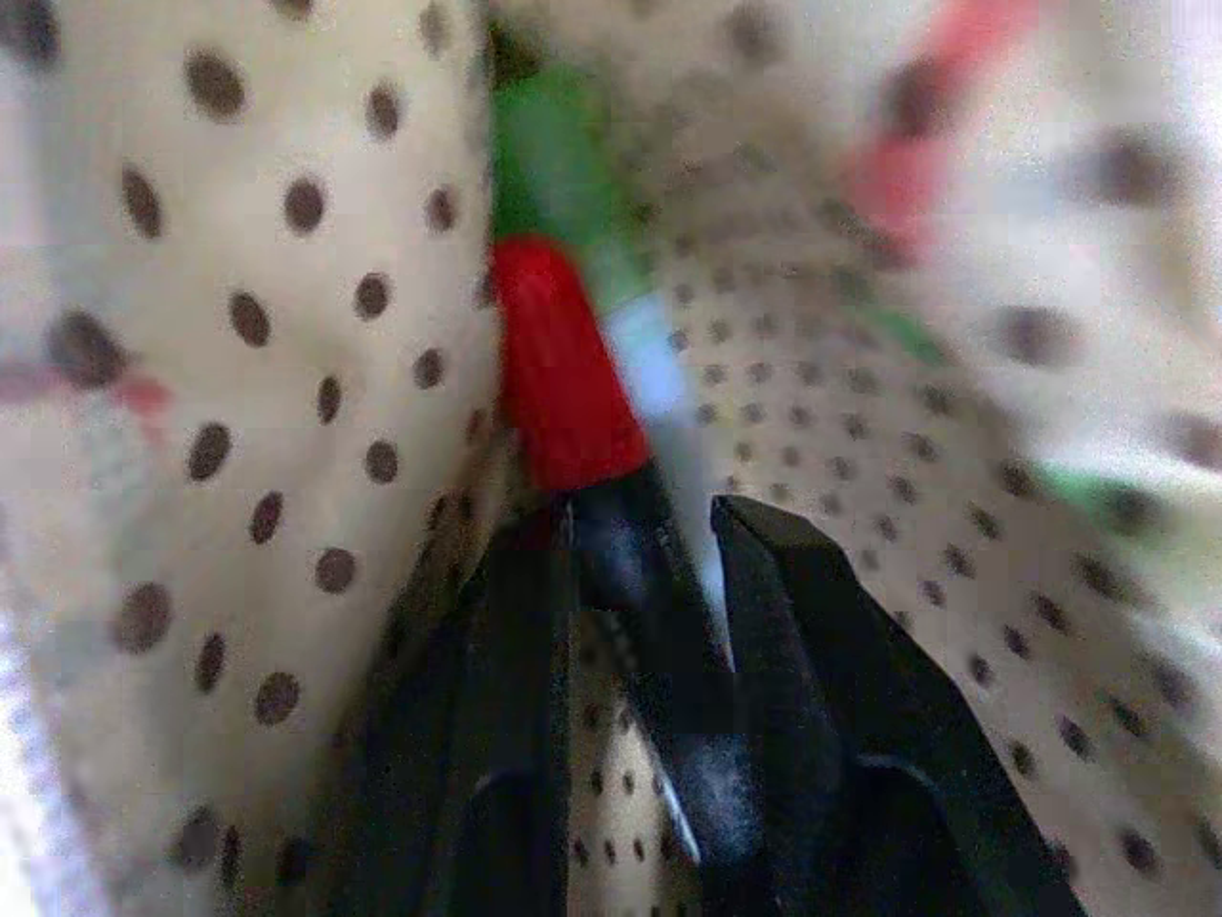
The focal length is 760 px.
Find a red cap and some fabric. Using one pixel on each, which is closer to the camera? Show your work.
Red cap: at (566, 402), depth ≈ 9.5 cm
Fabric: at (291, 287), depth ≈ 6.1 cm
Compare the depths: 6.1 < 9.5
Answer: fabric
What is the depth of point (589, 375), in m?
0.095
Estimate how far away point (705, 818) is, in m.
0.104
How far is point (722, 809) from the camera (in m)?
0.104
